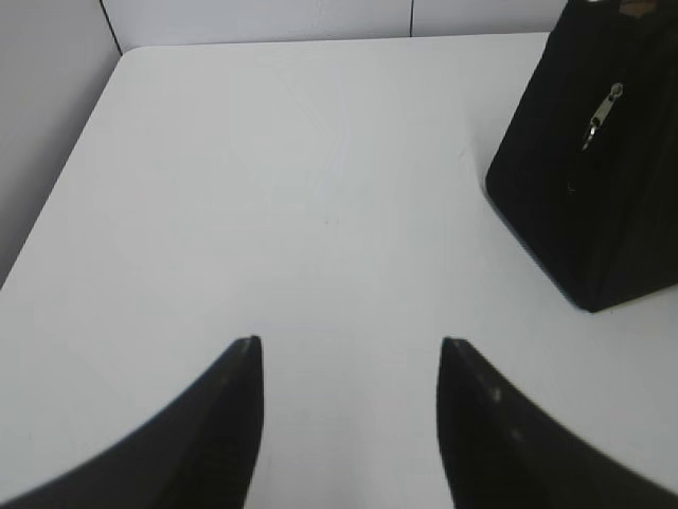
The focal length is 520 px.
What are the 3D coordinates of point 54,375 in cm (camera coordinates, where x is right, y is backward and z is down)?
(-20.0, -36.5, 9.5)

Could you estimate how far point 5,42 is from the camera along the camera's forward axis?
478 millimetres

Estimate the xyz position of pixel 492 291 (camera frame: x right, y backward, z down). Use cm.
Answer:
(11.8, -41.1, 4.0)

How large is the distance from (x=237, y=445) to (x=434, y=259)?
352 millimetres

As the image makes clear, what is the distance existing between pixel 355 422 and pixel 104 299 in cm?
22.0

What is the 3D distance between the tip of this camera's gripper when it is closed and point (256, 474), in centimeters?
23.3

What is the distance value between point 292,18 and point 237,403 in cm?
66.6

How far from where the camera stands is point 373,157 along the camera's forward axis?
0.53 metres

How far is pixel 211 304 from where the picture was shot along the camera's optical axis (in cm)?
40.6

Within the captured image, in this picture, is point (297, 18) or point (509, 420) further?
point (297, 18)

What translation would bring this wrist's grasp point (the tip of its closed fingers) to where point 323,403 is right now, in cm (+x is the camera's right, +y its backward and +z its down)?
(-1.5, -22.9, 7.7)

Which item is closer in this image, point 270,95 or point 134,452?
point 134,452

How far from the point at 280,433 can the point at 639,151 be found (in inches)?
11.03

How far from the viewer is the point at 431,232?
1.496ft

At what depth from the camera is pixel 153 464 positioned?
0.07 m

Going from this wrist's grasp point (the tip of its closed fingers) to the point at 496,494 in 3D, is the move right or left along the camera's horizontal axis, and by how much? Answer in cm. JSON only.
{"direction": "right", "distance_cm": 2.2}

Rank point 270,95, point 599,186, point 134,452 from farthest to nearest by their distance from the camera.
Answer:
point 270,95
point 599,186
point 134,452

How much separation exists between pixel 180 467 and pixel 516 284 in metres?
0.38

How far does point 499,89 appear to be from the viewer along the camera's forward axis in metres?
0.62

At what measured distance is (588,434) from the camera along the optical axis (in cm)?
33.2

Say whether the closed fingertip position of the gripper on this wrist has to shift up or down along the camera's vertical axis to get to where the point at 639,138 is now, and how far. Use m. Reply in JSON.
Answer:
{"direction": "up", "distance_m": 0.092}

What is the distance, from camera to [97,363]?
0.37 metres

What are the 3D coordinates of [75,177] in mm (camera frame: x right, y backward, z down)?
(-262, -515, -61)

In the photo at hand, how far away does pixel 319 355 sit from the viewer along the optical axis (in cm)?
37.4

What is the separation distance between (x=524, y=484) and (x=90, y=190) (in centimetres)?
51.2

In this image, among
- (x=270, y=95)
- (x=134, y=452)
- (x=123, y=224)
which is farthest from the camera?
(x=270, y=95)
